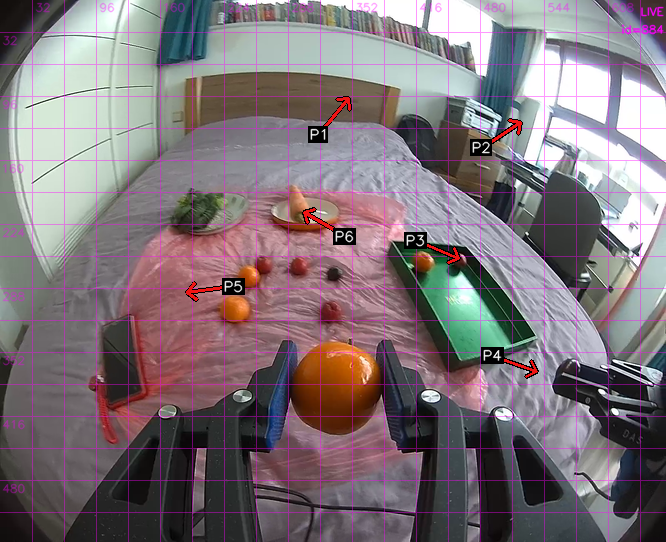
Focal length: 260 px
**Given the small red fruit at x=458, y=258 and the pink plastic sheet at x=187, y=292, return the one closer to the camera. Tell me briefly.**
The nearer one is the pink plastic sheet.

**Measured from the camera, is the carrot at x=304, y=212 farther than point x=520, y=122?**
No

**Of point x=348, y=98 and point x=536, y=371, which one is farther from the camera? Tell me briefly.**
Point x=348, y=98, by depth.

